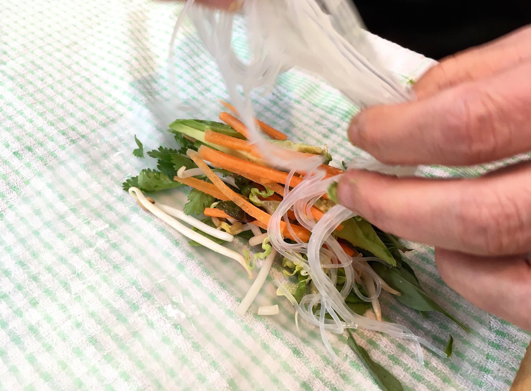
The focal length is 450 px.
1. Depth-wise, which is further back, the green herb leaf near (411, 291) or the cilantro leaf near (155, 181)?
cilantro leaf
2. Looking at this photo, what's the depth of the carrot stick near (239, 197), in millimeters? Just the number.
190
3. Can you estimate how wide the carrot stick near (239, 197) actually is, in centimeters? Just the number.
0.4
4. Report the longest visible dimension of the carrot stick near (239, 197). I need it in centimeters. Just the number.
6.3
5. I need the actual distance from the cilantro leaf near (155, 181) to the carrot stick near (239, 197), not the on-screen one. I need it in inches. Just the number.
1.6
